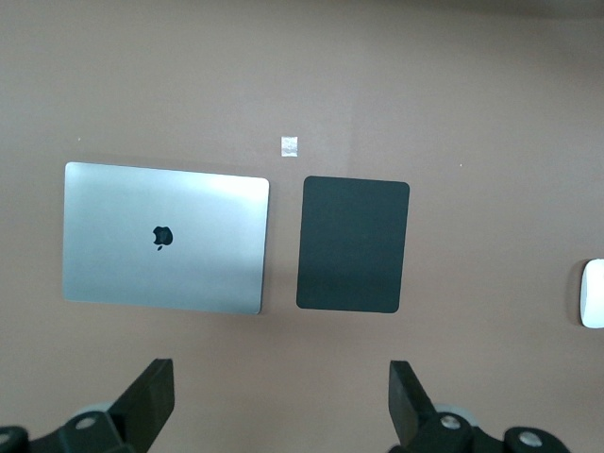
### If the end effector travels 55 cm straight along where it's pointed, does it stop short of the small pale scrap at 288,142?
no

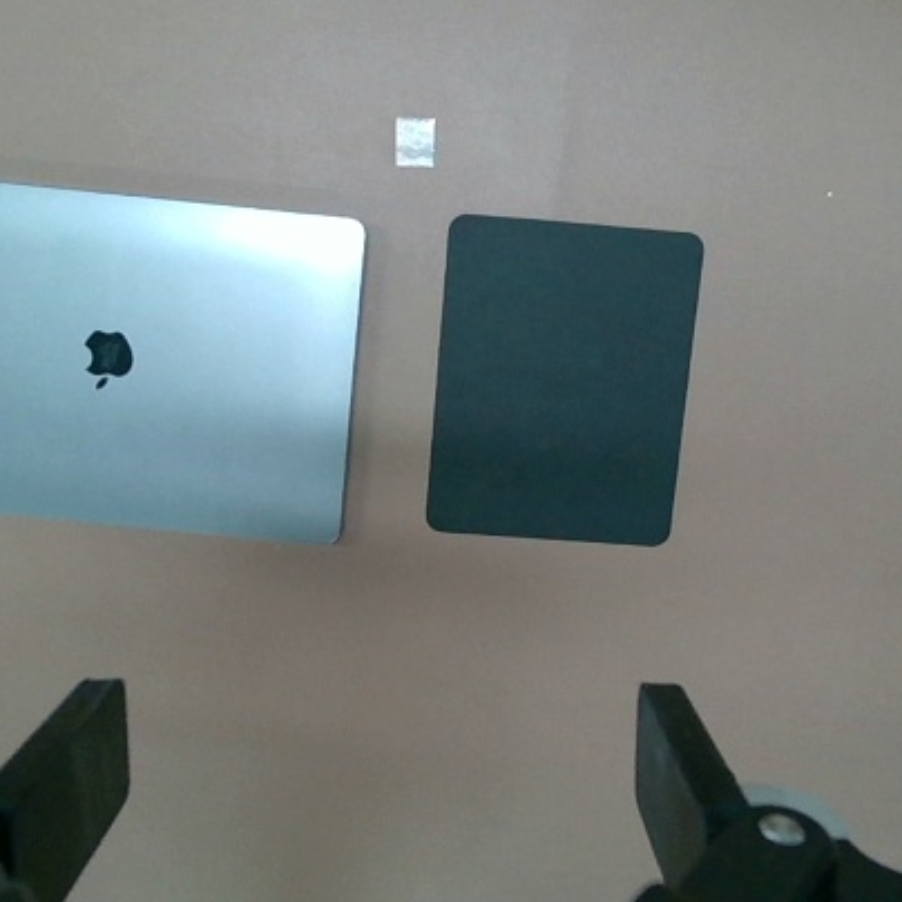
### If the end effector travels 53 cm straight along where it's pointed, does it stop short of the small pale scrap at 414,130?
no

